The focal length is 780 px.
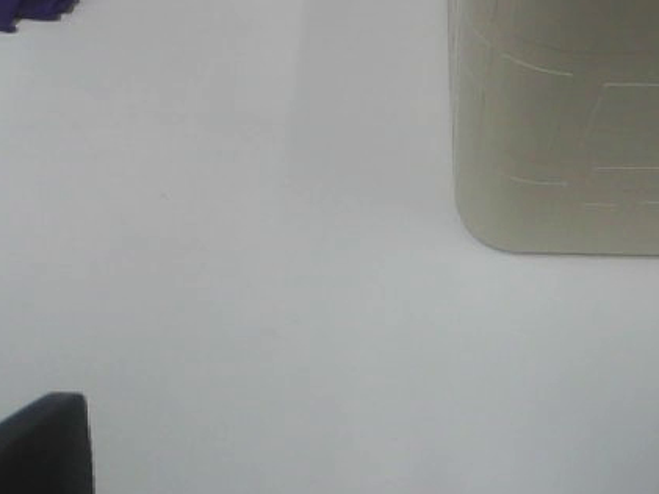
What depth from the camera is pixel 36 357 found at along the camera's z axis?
0.36m

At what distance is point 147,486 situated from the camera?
32.6 cm

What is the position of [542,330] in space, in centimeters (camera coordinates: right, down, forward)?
(9.8, 3.9, 35.4)

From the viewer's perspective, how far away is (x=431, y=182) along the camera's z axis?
40.6 centimetres

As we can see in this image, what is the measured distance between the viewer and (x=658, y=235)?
13.77 inches

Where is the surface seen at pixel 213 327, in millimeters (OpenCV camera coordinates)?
(-53, 37, 365)

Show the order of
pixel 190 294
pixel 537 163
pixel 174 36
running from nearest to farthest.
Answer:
pixel 537 163 < pixel 190 294 < pixel 174 36

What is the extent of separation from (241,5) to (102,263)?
0.19 metres

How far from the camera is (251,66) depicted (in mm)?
456

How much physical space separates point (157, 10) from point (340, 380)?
0.27 m

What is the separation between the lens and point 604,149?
29.7cm

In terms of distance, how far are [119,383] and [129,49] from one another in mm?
211

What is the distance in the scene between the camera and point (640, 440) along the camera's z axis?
1.060 feet

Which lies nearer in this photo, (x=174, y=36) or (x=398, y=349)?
(x=398, y=349)

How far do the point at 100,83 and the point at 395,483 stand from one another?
0.28 m

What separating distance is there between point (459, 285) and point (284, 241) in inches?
3.50

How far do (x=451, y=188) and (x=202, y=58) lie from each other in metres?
0.17

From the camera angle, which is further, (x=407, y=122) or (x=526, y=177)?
(x=407, y=122)

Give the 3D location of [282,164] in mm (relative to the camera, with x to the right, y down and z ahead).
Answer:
(-25, -43, 416)

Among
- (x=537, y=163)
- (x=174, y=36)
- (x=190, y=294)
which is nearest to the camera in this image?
(x=537, y=163)

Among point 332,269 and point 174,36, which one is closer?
point 332,269

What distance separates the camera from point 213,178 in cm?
41.3

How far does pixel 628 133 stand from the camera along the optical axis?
28.7 centimetres
